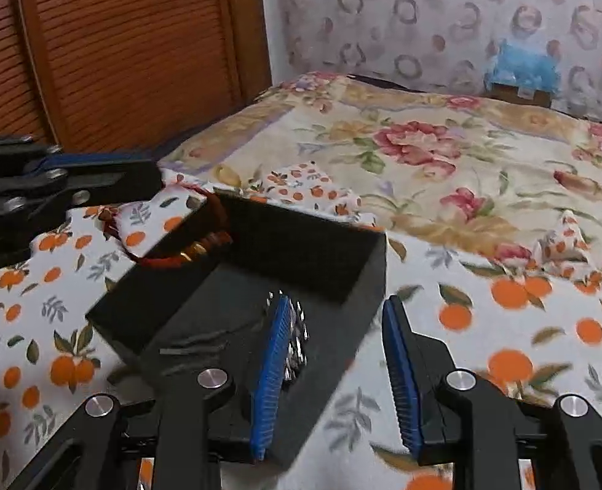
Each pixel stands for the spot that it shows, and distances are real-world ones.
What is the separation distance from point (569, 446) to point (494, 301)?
18.6cm

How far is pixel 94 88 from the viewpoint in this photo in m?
0.83

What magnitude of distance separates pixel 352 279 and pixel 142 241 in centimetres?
20.3

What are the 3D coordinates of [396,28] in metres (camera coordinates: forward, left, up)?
(1.727, -0.489, 1.145)

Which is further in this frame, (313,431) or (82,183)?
(313,431)

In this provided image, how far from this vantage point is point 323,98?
125.7cm

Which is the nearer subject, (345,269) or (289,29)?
(345,269)

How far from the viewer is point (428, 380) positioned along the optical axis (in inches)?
3.18

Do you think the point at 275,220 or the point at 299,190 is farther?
the point at 299,190

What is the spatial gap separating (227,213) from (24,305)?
0.737ft

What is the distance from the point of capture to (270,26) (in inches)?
77.41

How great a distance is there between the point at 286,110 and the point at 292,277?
102.1 centimetres

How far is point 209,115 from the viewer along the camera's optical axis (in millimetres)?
1242

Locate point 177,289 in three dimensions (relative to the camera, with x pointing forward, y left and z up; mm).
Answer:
(252, 86, -31)

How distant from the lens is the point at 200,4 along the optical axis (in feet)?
3.37

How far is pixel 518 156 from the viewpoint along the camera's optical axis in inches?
34.79

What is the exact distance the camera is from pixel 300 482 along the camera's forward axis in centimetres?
16.4
